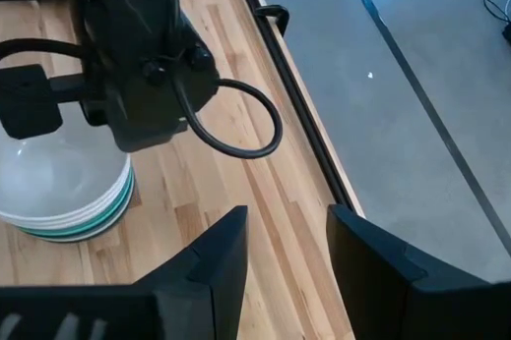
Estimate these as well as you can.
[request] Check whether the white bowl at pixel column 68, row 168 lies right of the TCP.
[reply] no
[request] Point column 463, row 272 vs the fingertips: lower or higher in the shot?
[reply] lower
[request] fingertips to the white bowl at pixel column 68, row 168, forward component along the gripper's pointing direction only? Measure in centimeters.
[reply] 28.1
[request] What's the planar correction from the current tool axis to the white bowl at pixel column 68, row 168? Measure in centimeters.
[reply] left 25.5, down 9.2
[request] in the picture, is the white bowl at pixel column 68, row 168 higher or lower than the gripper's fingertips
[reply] higher
